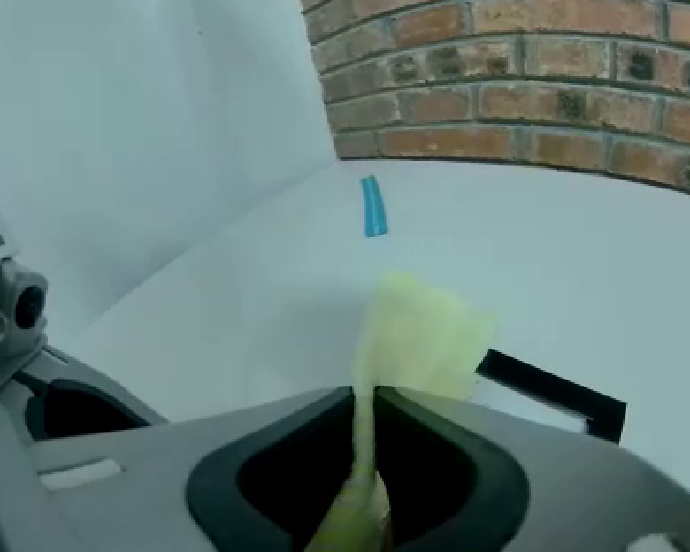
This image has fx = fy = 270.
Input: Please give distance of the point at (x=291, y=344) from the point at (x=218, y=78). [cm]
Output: The distance is about 40.7 cm.
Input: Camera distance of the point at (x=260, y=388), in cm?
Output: It's roughly 15.7 cm from the lens.
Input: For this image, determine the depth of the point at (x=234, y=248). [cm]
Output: I'd estimate 31.7 cm.
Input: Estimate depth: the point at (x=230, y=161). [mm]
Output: It's 389 mm away.
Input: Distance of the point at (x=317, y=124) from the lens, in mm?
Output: Roughly 469 mm from the viewpoint.
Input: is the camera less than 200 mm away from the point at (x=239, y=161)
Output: no
